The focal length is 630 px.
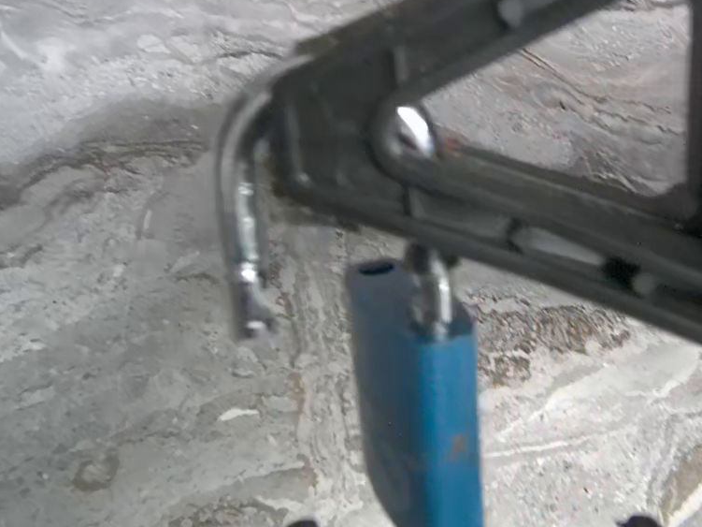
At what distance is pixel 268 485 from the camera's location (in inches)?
10.56

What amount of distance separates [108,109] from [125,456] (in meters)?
0.159

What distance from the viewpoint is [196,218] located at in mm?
317

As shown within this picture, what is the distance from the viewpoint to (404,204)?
0.078m

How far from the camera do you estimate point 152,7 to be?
0.372m

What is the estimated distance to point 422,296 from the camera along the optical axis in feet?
0.277

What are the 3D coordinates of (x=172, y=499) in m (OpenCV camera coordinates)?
(-0.062, 0.080, 0.261)

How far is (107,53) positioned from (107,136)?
0.051 metres

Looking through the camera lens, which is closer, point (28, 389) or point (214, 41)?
point (28, 389)

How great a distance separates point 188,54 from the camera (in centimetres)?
36.1

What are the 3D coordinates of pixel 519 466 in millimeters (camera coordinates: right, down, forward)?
(79, 86, 289)

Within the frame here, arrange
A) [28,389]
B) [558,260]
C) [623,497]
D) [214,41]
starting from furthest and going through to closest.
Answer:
1. [214,41]
2. [623,497]
3. [28,389]
4. [558,260]

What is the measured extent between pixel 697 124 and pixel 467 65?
37 millimetres

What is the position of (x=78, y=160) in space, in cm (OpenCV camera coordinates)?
(-12.1, -4.7, 31.9)

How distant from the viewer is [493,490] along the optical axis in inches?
11.10

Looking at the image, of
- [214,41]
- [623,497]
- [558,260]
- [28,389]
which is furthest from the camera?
[214,41]

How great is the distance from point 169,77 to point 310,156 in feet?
0.976

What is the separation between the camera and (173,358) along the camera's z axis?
0.285m

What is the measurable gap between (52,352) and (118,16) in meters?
0.179

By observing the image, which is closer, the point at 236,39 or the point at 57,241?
the point at 57,241

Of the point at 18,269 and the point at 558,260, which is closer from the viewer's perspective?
the point at 558,260

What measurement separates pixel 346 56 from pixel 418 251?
2.5 centimetres

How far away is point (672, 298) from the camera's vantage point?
7.0 cm
